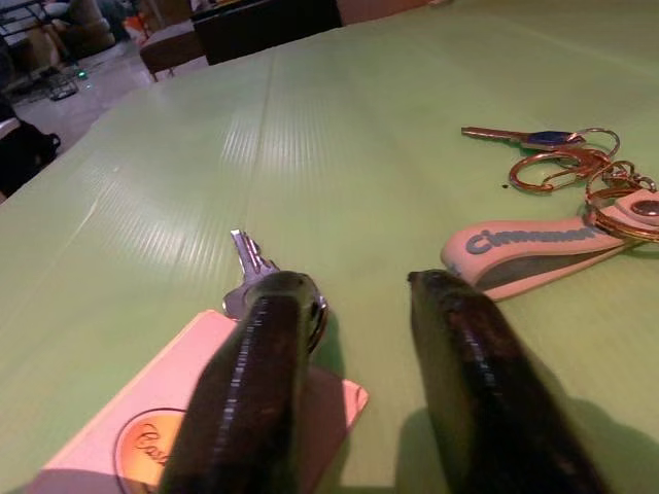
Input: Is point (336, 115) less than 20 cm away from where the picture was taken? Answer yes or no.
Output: No
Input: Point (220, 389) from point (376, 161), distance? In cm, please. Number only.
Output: 13.9
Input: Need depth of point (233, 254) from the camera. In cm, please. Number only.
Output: 15.4
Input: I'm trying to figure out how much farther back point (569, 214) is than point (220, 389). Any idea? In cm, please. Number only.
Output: 6.2
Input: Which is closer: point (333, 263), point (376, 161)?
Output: point (333, 263)
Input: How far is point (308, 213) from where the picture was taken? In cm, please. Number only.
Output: 16.4
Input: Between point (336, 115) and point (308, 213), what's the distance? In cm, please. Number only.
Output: 10.0
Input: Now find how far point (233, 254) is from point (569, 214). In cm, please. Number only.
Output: 11.2
